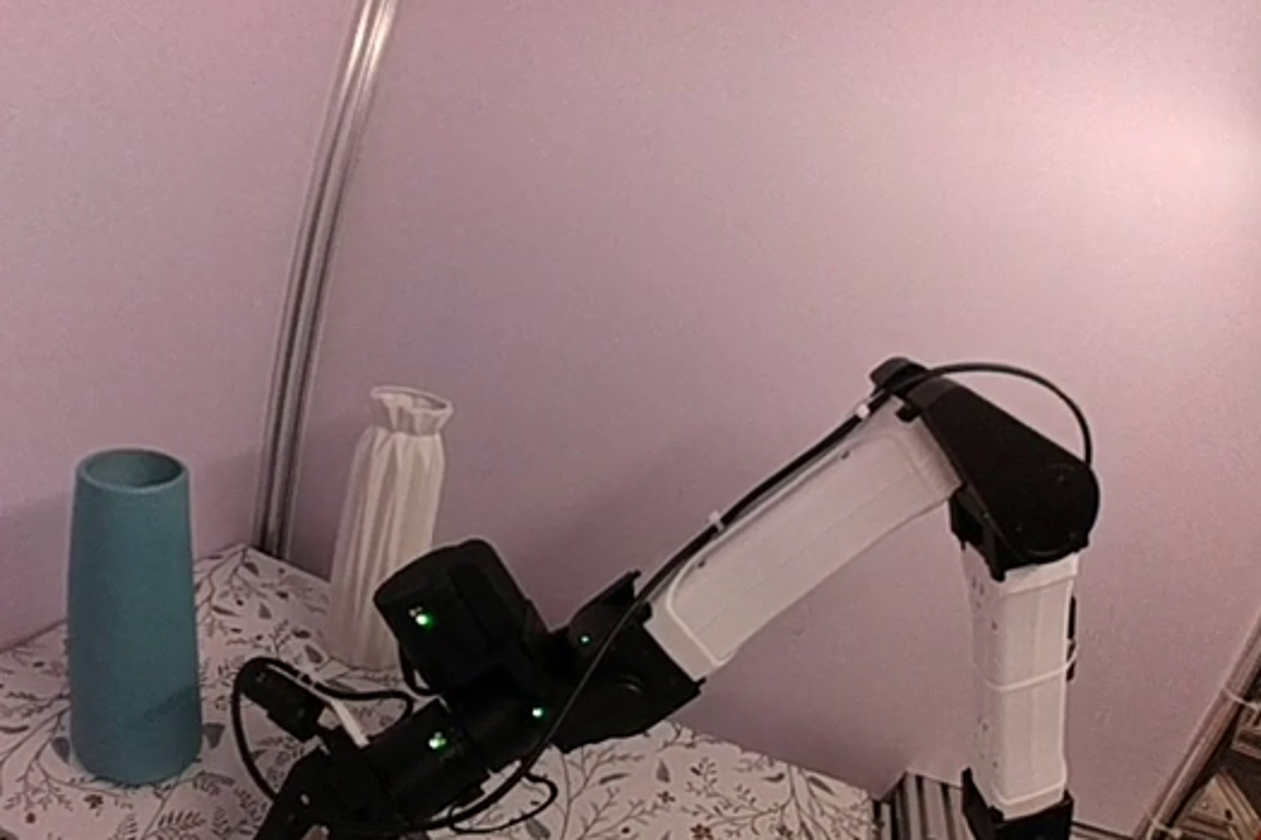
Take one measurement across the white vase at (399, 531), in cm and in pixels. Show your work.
Real size ≈ 7.7 cm
Opposite edges: (342, 520), (432, 538)
Size in the image = √((432 - 342)² + (538 - 520)²) = 92 px
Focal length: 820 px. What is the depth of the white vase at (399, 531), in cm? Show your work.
Distance from the camera = focal length × real size / size in the image = 820 × 7.7 / 92 = 68.6 cm
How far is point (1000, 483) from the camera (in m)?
0.384
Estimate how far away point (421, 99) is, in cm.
72.4
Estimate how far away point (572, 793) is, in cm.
62.0
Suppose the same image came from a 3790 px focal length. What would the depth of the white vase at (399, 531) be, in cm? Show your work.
Distance from the camera = focal length × real size / size in the image = 3790 × 7.7 / 92 = 317.2 cm
